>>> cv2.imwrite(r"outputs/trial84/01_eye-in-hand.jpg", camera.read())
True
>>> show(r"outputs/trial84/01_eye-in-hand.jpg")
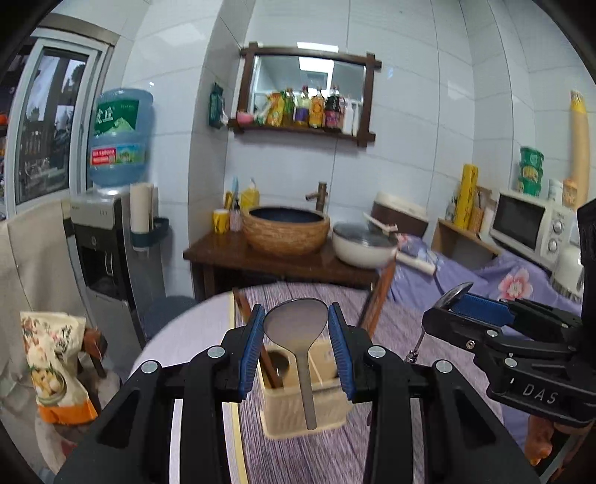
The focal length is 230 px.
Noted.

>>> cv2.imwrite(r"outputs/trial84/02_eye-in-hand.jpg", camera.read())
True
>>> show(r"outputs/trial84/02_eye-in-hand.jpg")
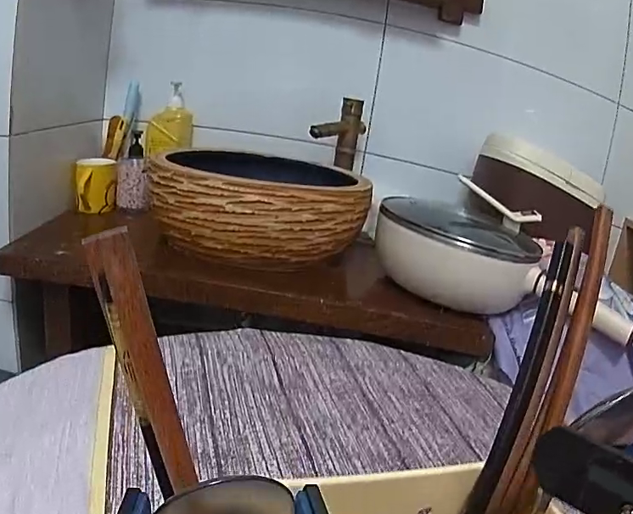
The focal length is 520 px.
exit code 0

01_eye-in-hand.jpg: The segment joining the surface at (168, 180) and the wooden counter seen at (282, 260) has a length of 59.1 centimetres.
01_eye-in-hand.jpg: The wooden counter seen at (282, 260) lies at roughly 88.3 centimetres from the camera.
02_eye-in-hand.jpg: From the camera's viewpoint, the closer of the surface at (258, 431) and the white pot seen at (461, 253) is the surface at (258, 431).
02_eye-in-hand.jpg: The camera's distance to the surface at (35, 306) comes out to 85.8 centimetres.
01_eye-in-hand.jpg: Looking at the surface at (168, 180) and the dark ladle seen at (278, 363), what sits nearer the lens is the dark ladle seen at (278, 363).
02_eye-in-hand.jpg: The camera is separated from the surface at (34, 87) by 77.2 centimetres.
